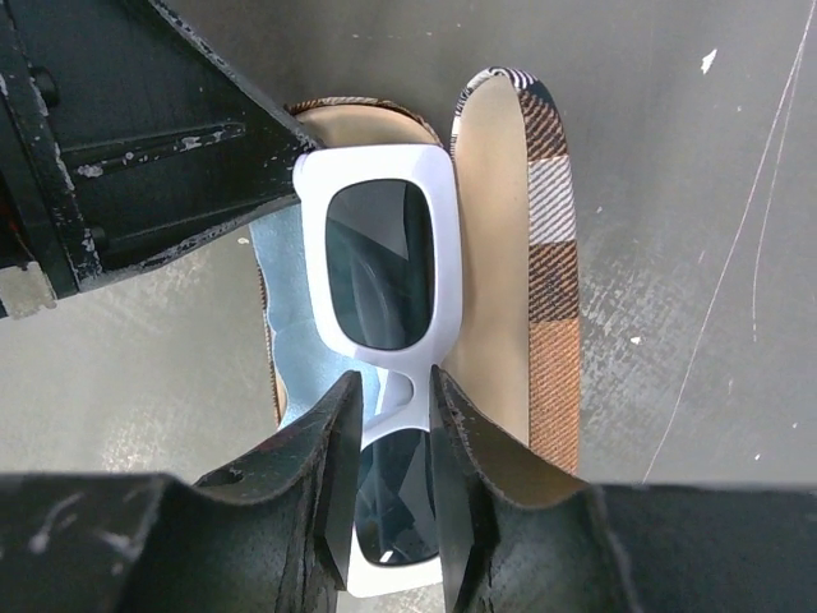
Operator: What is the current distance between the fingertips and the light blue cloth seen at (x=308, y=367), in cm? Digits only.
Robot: 2.8
